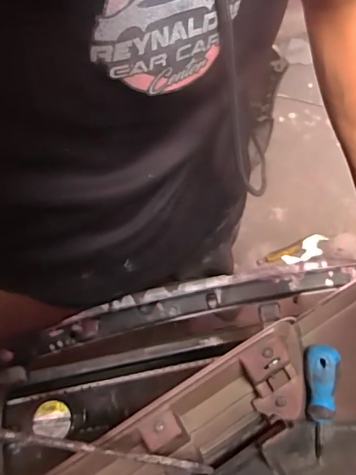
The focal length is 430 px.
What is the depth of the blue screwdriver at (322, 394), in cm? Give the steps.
Edge pixels: (319, 344), (319, 459)
Actual size across the line of sight ≈ 10.1 cm
Size in pixels = 459 − 344 = 115 px
Distance = focal length × actual size / size in pixels = 430 × 10.1 / 115 = 37.8 cm
